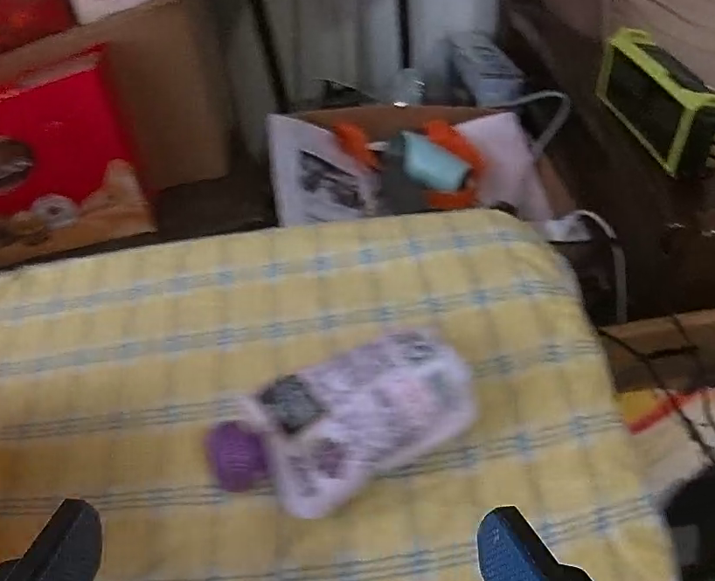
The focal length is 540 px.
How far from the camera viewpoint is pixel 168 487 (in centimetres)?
22.7

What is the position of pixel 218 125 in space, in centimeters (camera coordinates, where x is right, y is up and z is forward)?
(-17.9, 22.3, 67.6)

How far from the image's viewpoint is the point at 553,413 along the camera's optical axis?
24.7cm

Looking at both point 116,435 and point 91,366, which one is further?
point 91,366

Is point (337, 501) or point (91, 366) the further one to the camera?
point (91, 366)

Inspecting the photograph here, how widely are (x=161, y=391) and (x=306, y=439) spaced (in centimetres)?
9.1

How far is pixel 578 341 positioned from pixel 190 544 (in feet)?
0.73

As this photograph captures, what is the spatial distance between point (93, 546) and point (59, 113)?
1.796 ft

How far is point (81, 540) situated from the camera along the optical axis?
0.09 m

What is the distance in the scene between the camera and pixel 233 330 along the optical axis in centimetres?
29.3

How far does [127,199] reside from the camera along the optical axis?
1.983 feet

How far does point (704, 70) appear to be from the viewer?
632 mm

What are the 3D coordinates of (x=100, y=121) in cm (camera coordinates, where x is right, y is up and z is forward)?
(-27.3, 19.3, 52.2)

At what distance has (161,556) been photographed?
0.20 metres

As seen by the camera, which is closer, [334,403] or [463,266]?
[334,403]

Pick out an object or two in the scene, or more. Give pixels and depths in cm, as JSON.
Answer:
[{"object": "purple cap", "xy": [237, 457], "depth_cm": 20.9}]

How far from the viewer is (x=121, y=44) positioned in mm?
544

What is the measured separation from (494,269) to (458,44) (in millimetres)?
722
